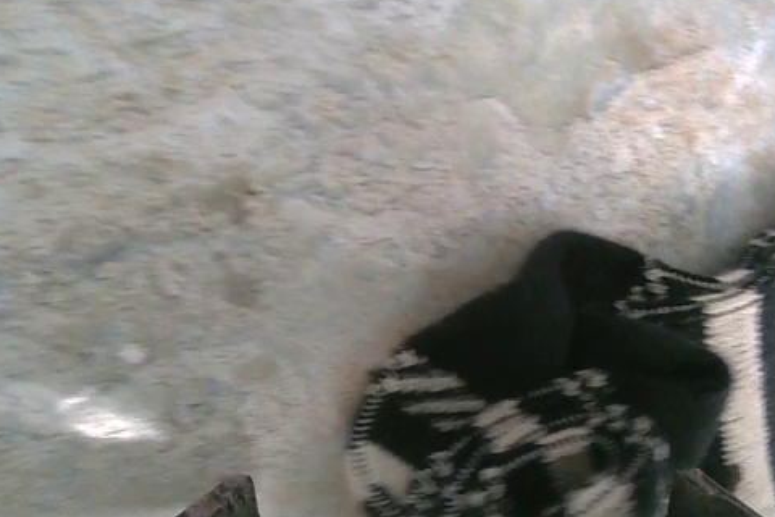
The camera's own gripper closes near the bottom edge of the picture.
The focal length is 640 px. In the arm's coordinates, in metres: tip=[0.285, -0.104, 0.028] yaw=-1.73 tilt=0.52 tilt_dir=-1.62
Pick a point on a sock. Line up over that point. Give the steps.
Sock: pixel (554, 433)
Where the gripper would land: (449, 490)
Error right in the image ≈ 0.016 m
Error up in the image ≈ 0.009 m
Image right, in the arm's axes = (cos(yaw), sin(yaw)) = (cos(-1.73), sin(-1.73)) = (-0.159, -0.987)
Image up, in the arm's axes = (-sin(yaw), cos(yaw)) = (0.987, -0.159)
Move = error right × image right + error up × image up = 0.016 × (-0.159, -0.987) + 0.009 × (0.987, -0.159) = (0.006, -0.017) m
Goal = tip + move = (0.285, -0.104) + (0.006, -0.017) = (0.291, -0.121) m
Distance to move = √(0.006² + (-0.017)²) = 0.018 m
Already lined up (within 0.02 m)? 0.018 < 0.02, so yes
